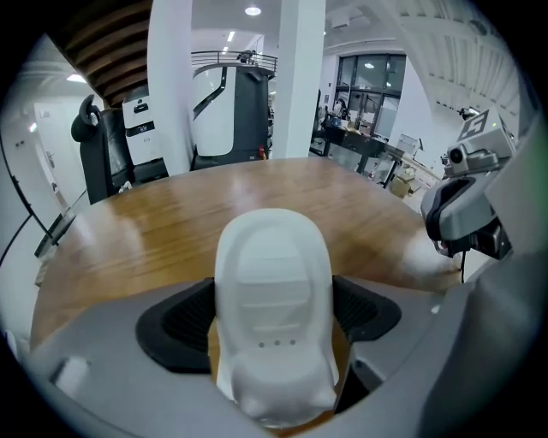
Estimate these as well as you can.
Input: How far away from the viewer does the spot at pixel (248,211) sit?
Output: 221 mm
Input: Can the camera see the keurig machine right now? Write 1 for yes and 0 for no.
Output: 0
Input: Point to a large white machine.
Output: (227,112)
